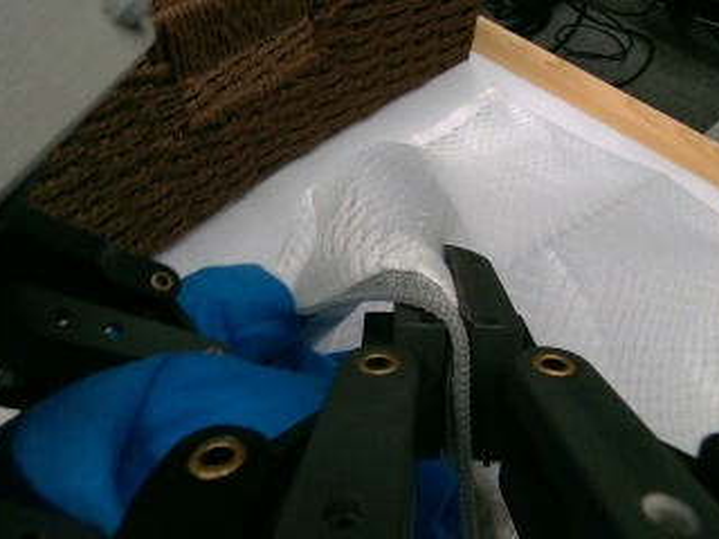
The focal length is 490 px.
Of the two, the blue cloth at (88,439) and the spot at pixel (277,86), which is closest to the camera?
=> the blue cloth at (88,439)
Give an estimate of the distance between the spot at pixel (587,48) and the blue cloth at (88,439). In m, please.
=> approx. 1.747 metres
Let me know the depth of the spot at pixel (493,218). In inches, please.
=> approx. 11.2 inches
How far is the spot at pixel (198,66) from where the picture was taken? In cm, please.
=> approx. 22.4 centimetres
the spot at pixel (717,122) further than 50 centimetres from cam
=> yes
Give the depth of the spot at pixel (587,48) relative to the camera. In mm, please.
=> approx. 1480 millimetres
